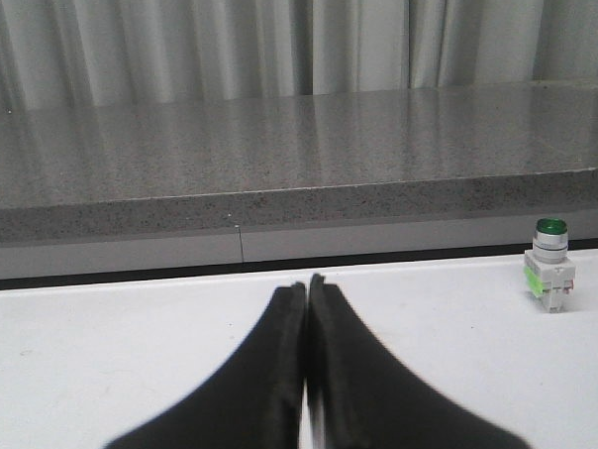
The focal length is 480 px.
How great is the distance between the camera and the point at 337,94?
3.477 ft

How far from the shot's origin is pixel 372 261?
551 mm

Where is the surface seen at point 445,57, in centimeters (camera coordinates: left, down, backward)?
(-31.9, -36.3, -104.7)

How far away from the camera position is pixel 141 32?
3.380ft

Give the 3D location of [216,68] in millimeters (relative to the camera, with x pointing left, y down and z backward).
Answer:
(184, -345, -1070)

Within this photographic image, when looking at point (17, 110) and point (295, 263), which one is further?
point (17, 110)

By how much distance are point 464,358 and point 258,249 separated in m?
0.242

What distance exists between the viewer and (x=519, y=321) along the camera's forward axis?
43.3cm

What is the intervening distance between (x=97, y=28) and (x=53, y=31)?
105 mm

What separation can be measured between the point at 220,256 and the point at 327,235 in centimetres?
12.1

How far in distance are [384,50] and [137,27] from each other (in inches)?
20.93

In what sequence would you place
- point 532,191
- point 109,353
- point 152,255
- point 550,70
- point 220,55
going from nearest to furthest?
1. point 109,353
2. point 532,191
3. point 152,255
4. point 220,55
5. point 550,70

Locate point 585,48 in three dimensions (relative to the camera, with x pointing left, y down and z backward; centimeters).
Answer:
(-65.3, -40.1, -109.0)

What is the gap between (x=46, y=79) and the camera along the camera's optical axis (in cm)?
107.0

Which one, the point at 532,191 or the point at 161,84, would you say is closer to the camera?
the point at 532,191

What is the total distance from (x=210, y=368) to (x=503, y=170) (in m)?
0.353

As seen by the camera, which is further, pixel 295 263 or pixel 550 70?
pixel 550 70

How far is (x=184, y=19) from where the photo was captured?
1.032m

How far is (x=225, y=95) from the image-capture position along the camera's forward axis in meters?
1.087

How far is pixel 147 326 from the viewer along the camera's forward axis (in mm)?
464

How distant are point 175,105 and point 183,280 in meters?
0.618

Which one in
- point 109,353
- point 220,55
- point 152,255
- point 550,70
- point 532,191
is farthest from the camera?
point 550,70

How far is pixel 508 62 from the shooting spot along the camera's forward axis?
1.096 m
